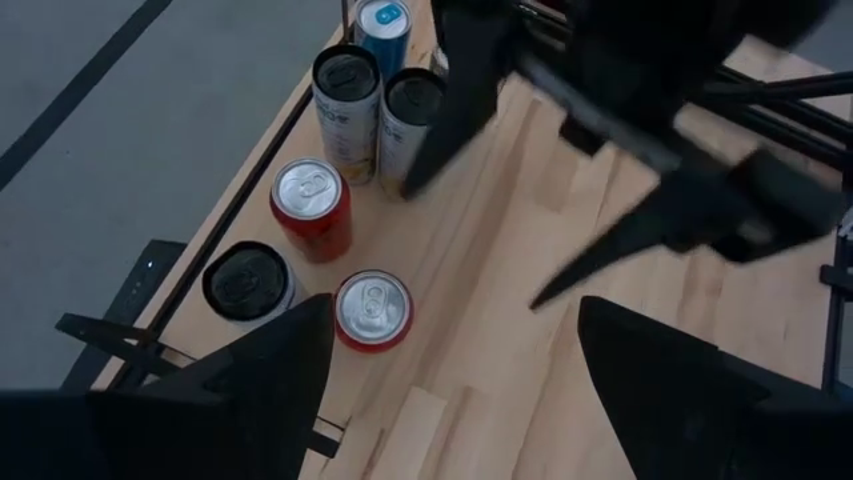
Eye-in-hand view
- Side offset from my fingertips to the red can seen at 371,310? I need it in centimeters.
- For the red can seen at 371,310: 5.4 cm to the left.
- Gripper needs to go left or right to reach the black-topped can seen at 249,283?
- Left, no doubt.
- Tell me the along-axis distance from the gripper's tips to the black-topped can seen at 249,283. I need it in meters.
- About 0.161 m along the axis.
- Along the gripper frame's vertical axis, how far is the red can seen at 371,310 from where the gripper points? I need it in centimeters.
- In the end effector's frame, the vertical correction needed to align with the red can seen at 371,310 is 10.1 cm down.
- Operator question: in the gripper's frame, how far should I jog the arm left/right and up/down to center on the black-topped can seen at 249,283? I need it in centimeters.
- Aligning the claw with the black-topped can seen at 249,283 in the gripper's own frame takes 12.9 cm to the left and 6.6 cm down.
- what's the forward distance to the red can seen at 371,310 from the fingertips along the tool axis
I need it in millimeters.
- About 191 mm, forward only.
